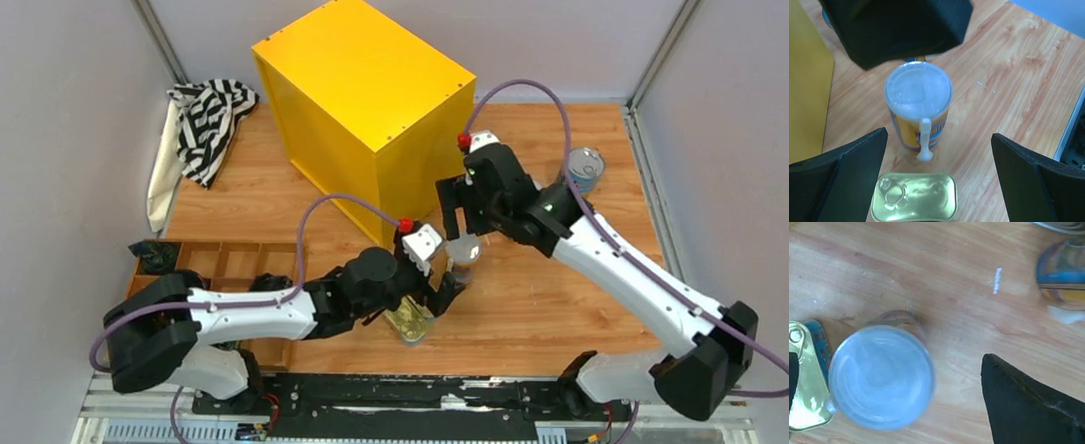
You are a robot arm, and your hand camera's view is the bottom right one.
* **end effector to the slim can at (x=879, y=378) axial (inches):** 1.0
